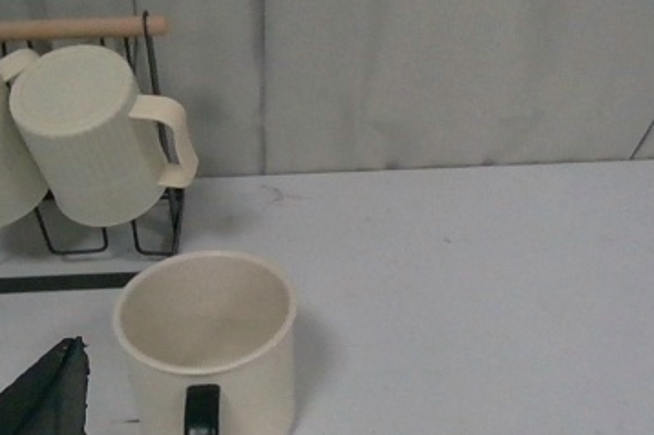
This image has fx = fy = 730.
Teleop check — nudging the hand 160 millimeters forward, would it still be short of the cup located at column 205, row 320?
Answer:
Yep
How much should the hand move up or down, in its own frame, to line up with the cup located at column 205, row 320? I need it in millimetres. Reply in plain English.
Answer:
In the gripper frame, the vertical correction needed to align with the cup located at column 205, row 320 is 225 millimeters down.
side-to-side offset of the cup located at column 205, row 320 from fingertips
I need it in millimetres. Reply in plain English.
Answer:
The side-to-side move that centers the gripper on the cup located at column 205, row 320 is 64 millimeters left.
